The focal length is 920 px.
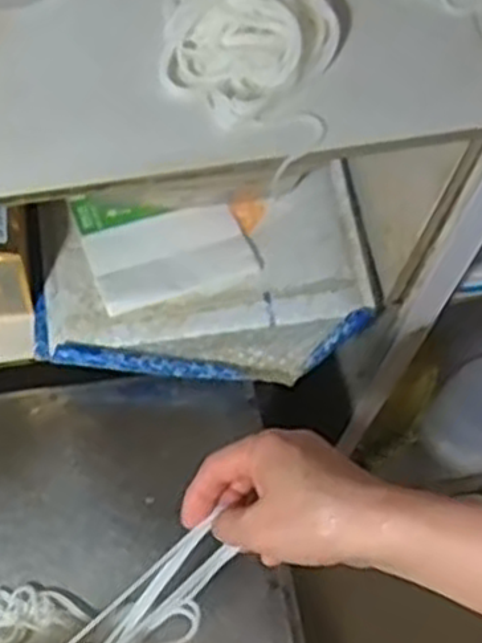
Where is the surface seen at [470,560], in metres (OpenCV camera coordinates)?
(0.101, 0.106, 0.410)

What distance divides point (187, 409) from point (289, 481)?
26.2 centimetres

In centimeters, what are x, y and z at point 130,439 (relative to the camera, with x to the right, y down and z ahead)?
(-8.4, 9.0, 68.9)

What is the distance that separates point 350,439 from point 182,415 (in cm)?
26.8

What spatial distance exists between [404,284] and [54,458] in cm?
29.0

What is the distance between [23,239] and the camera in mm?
659

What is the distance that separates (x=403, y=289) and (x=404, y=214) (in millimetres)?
63

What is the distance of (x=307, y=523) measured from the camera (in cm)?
43.6

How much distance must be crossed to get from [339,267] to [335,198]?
65 mm

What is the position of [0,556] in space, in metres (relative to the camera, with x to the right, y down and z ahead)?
(-0.173, 0.169, 0.637)

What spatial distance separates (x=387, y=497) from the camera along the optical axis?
0.430 m

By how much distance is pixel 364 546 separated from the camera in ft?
1.410

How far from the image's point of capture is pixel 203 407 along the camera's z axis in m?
0.705

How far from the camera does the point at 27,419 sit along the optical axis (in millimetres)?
683

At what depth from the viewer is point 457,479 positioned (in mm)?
1227

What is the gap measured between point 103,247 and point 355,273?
7.72 inches

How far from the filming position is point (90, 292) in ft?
2.297

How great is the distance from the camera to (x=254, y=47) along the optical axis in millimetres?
515
